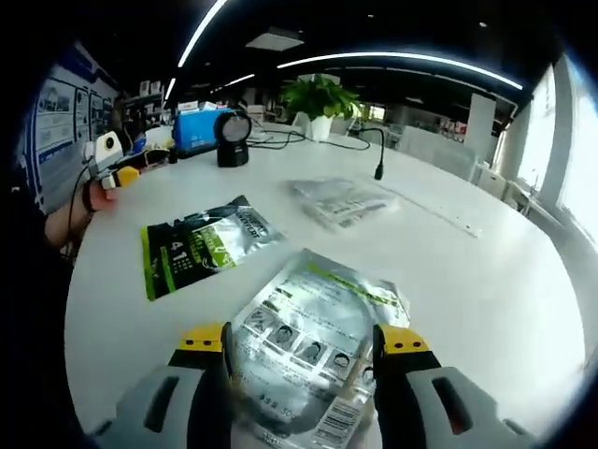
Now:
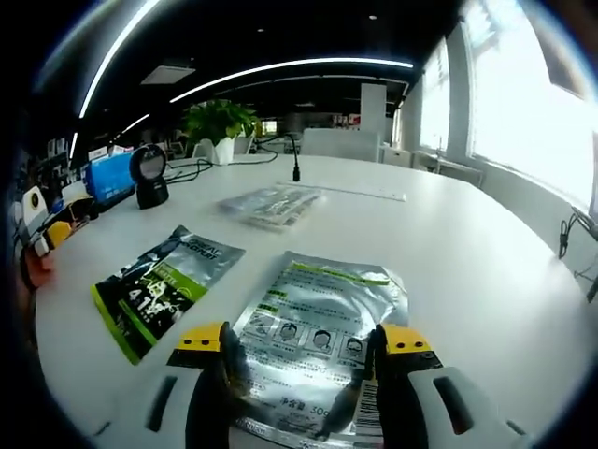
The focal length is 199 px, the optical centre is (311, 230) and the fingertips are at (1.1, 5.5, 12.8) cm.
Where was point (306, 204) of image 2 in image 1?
[369, 209]
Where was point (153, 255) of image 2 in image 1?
[206, 217]
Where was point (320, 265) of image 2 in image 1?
[334, 271]
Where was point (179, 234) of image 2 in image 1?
[239, 203]
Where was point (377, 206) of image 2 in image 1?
[444, 233]
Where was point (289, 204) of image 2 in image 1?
[351, 205]
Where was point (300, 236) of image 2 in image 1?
[349, 241]
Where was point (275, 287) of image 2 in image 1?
[283, 286]
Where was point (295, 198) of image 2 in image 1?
[361, 200]
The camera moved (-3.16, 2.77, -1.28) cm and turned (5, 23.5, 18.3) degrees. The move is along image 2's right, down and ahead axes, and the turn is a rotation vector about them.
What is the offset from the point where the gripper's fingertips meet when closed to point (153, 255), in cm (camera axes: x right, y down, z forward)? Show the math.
In image 1: (206, 217)
Lens distortion: too large to triangulate
Estimated depth ≈ 17.0 cm
Right of the camera ≈ -17.8 cm
Down from the camera ≈ 2.8 cm
From the fingertips = (right, down, depth) - fingertips = (-17.8, 2.8, 17.0) - (1.1, 5.5, 12.8) = (-18.9, -2.7, 4.2) cm
Between the fingers? no
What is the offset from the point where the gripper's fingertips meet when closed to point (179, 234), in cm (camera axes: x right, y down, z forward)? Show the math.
In image 1: (239, 203)
Lens distortion: too large to triangulate
Estimated depth ≈ 21.1 cm
Right of the camera ≈ -16.7 cm
Down from the camera ≈ 0.4 cm
From the fingertips = (right, down, depth) - fingertips = (-16.7, 0.4, 21.1) - (1.1, 5.5, 12.8) = (-17.8, -5.1, 8.3) cm
Between the fingers? no
